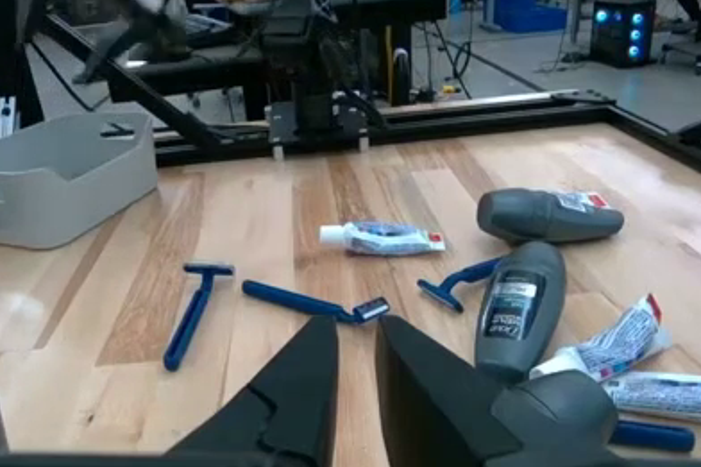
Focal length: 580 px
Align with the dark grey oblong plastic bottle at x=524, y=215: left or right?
Right.

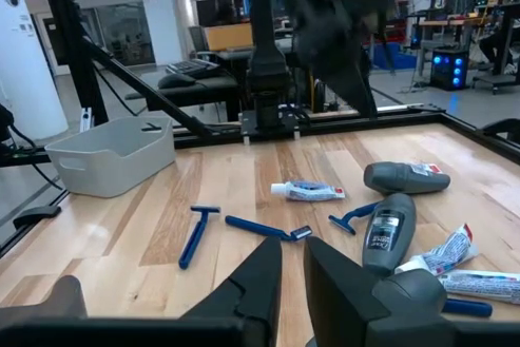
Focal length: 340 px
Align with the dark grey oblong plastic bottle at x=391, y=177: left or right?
Right.

